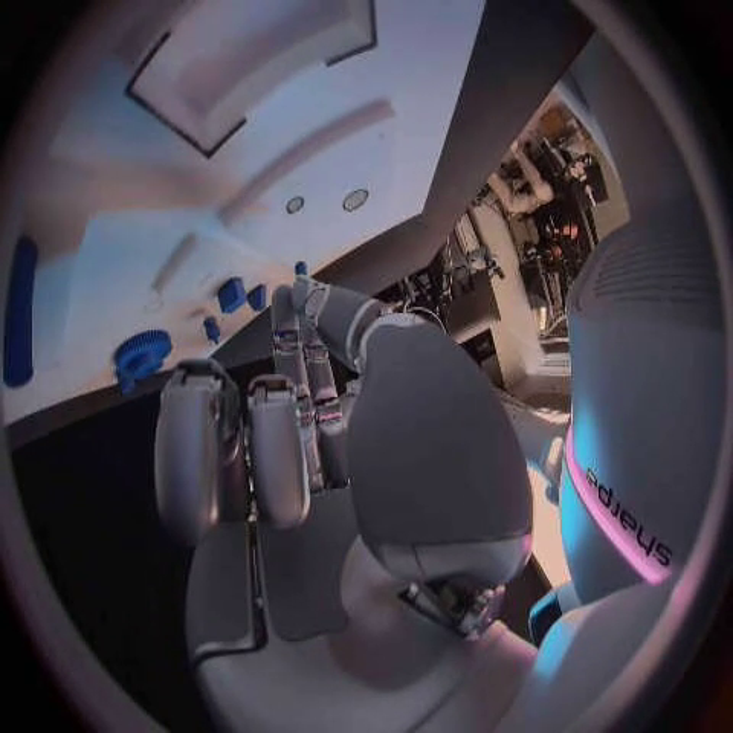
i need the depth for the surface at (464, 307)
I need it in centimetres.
141.8
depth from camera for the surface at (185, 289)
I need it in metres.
0.119
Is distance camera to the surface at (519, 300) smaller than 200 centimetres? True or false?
false
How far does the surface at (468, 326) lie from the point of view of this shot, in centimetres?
141.1
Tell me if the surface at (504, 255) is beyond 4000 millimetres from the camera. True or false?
false
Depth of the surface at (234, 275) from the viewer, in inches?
5.7
